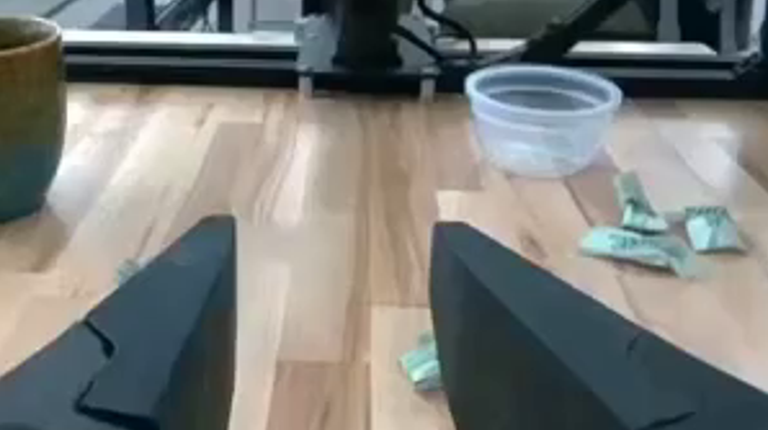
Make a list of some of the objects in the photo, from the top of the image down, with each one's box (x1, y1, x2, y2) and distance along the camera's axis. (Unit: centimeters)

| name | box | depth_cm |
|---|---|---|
| clear plastic bowl | [466, 64, 621, 178] | 55.9 |
| green candy wrapper | [613, 173, 670, 232] | 53.0 |
| green candy wrapper | [686, 206, 745, 252] | 50.5 |
| green candy wrapper | [580, 227, 701, 278] | 48.2 |

